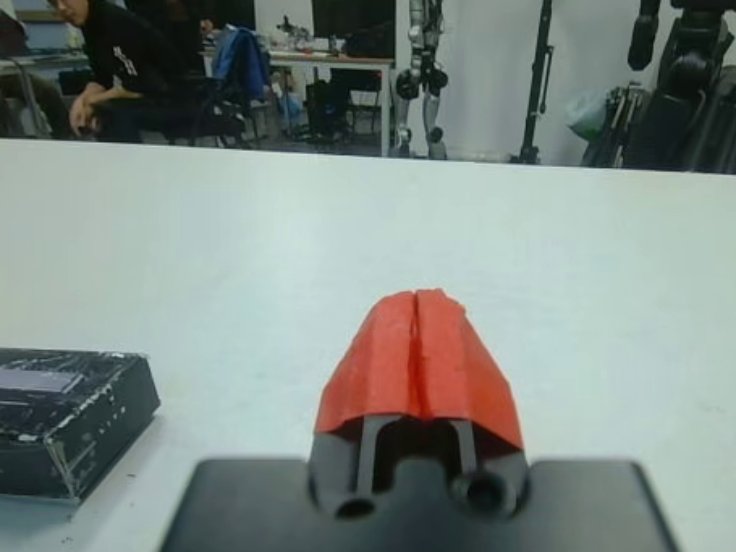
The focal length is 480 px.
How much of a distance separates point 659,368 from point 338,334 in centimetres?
16.6

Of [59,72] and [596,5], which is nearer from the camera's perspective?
[596,5]

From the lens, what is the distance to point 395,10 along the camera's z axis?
323.2 centimetres

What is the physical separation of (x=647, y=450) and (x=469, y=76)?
2.936m

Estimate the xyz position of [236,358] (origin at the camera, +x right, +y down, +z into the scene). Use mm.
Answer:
(-66, 42, 246)

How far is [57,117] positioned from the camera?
115.42 inches

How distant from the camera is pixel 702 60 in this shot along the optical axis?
1.421 meters

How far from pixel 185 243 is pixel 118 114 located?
2.274 metres

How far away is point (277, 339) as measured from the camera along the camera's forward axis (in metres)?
0.262

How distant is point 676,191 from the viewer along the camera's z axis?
52.0 cm

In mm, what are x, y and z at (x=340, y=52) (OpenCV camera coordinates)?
(-169, -1457, 3476)

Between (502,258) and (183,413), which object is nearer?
(183,413)

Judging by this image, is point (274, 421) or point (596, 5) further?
point (596, 5)

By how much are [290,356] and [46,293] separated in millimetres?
175

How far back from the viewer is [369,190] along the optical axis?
21.01 inches

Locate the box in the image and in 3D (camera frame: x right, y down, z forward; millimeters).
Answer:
(8, 415), at (-121, 47, 167)

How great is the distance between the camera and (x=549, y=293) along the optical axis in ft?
0.994

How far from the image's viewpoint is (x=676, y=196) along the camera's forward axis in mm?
506
